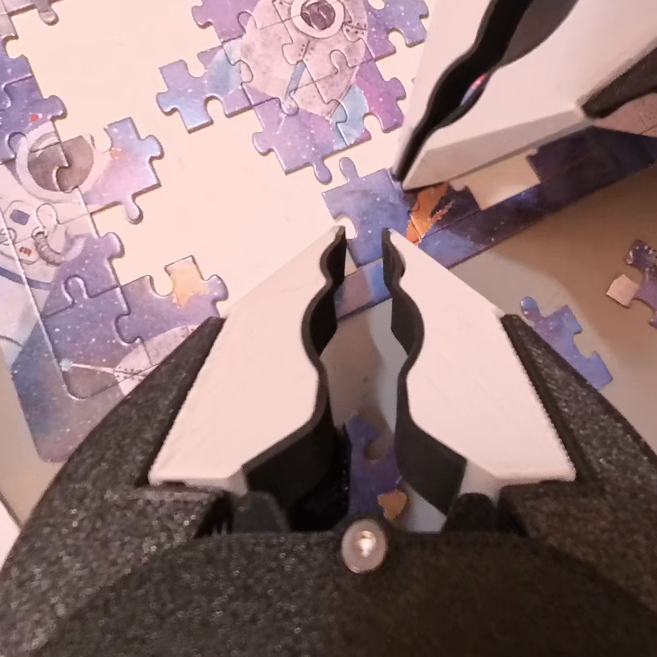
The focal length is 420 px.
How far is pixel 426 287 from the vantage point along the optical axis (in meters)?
0.10

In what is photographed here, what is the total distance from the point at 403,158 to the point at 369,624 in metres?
0.13

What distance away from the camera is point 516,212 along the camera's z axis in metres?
0.15

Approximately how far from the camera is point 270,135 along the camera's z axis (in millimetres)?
161

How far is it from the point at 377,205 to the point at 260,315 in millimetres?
82

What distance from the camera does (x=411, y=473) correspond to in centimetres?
8.0

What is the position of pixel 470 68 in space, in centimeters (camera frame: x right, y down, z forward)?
(4.1, -7.6, 10.9)

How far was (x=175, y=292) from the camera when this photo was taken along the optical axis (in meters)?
0.16

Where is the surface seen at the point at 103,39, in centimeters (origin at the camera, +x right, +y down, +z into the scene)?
(-9.1, -11.8, 16.7)

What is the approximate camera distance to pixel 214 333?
0.306 ft

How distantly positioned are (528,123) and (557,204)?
6.9 cm

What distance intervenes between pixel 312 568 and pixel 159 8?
0.21 metres

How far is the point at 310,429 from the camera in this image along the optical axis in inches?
2.88

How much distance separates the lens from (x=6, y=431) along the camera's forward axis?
15.8cm

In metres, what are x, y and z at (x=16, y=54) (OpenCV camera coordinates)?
(-0.123, -0.111, 0.169)

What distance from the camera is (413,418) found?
2.89 inches
